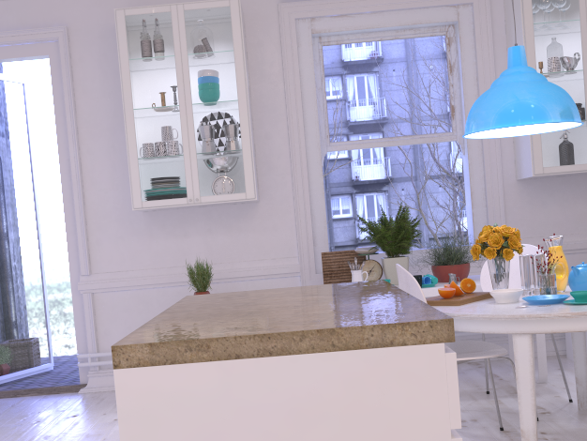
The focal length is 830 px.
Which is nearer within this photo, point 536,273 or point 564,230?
point 536,273

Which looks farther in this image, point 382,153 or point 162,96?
point 382,153

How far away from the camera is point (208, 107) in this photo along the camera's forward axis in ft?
17.9

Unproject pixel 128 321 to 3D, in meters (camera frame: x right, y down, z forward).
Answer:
(-1.17, 0.71, 5.83)

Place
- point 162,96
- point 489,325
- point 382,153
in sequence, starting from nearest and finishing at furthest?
1. point 489,325
2. point 162,96
3. point 382,153

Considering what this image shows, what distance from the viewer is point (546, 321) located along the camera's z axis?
3.20 m

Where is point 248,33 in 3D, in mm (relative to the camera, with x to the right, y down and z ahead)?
(-311, -1295, 5850)

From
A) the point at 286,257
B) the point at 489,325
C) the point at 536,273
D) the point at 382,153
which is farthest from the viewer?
the point at 382,153

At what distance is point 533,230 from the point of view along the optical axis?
585 cm

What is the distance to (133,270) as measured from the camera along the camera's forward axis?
230 inches

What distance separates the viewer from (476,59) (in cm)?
587

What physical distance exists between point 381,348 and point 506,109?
2561mm

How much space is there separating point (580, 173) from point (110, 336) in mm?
3401

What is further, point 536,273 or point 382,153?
point 382,153

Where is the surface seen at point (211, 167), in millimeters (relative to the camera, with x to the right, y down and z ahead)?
(-536, -344, 5443)

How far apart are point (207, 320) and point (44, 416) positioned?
3.58 m

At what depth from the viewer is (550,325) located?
126 inches

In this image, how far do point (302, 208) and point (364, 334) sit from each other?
4.27 m

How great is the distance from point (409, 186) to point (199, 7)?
431 cm

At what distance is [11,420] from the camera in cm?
500

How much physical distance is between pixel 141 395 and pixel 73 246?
4497 millimetres

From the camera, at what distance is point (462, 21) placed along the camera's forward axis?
5.90 metres

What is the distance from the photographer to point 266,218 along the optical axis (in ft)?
19.2
